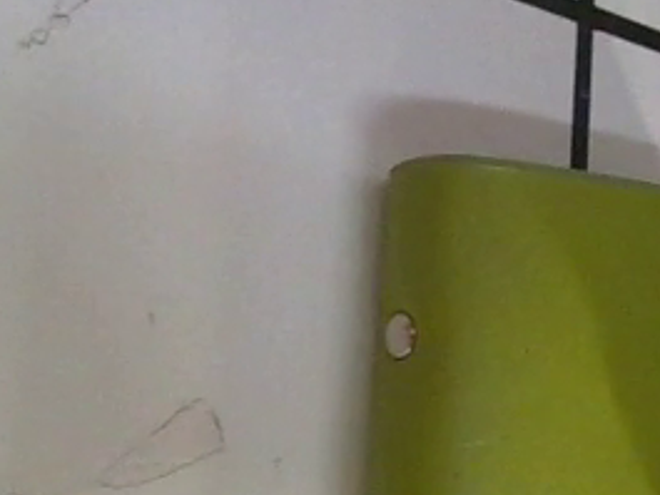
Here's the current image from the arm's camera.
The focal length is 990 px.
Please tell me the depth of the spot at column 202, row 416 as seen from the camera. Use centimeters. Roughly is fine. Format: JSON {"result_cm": 12}
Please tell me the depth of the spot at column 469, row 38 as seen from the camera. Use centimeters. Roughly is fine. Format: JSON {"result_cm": 15}
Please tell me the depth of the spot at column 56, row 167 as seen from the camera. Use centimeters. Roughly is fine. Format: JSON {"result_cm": 11}
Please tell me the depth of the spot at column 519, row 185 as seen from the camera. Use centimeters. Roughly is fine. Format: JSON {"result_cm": 13}
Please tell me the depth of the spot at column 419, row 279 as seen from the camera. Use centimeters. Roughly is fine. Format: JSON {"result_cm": 12}
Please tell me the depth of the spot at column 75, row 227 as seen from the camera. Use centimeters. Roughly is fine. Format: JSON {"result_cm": 11}
